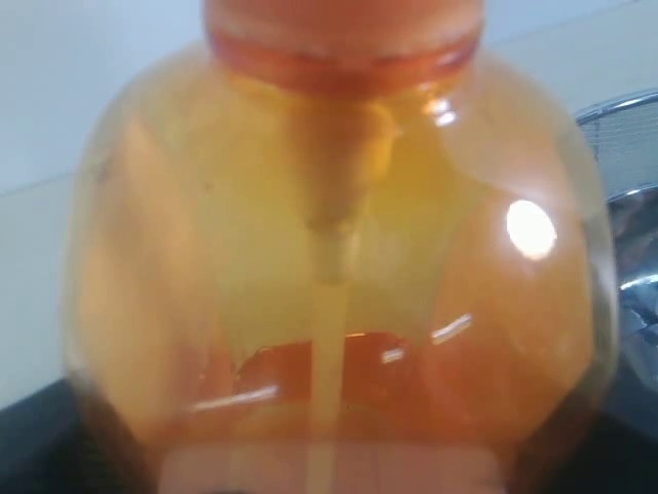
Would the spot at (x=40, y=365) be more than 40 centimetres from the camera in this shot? No.
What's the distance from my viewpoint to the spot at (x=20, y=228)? 42.4 centimetres.
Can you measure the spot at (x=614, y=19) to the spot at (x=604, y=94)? 11.3 centimetres.
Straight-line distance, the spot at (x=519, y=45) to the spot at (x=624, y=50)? 8.0 centimetres.
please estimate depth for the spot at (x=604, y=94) 37.4 centimetres.
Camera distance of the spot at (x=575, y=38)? 43.2 centimetres.
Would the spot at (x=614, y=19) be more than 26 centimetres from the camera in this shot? Yes.
